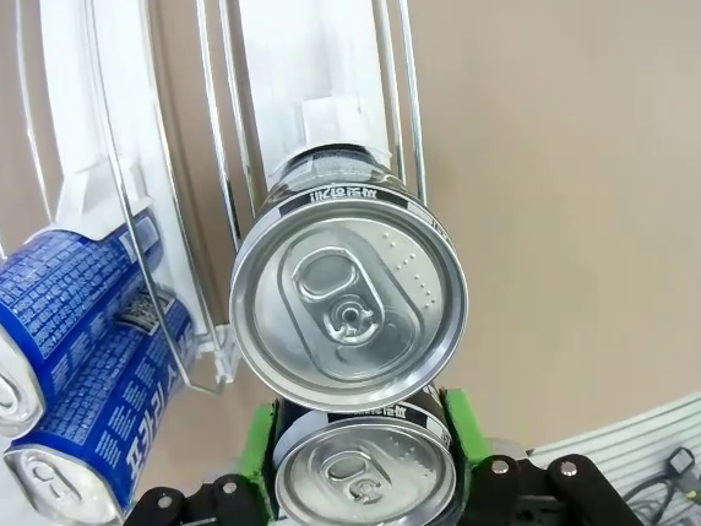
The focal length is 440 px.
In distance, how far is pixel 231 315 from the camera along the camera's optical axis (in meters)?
0.100

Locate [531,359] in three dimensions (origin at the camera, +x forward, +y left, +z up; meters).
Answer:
(0.283, -0.125, -0.065)

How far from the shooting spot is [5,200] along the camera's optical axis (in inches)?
8.58

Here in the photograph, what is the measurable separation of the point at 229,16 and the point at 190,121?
0.192 feet

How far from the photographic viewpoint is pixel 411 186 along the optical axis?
23.6 cm

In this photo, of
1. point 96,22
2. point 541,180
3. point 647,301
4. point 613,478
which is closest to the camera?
point 96,22

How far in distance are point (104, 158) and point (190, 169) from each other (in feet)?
0.164

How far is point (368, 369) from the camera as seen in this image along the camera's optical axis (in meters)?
0.107

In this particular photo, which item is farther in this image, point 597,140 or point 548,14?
point 597,140

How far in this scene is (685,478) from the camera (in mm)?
525

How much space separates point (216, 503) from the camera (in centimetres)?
9.1

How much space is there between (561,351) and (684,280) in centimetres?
11.8

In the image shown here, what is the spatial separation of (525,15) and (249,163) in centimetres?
17.1

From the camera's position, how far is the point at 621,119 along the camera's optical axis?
0.227 metres

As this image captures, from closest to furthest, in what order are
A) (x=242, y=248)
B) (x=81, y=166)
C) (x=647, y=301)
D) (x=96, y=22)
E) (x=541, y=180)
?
1. (x=242, y=248)
2. (x=96, y=22)
3. (x=81, y=166)
4. (x=541, y=180)
5. (x=647, y=301)

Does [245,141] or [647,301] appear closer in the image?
[245,141]

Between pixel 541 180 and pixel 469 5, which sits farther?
pixel 541 180

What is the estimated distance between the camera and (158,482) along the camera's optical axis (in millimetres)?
306

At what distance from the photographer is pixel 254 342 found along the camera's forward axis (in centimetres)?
10.3

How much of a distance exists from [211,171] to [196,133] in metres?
0.022

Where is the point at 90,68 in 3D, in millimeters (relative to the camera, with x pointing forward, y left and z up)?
(195, 139, 107)

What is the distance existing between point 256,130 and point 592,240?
0.212 metres

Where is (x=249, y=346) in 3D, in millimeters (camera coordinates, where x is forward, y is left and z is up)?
(103, 24, -20)
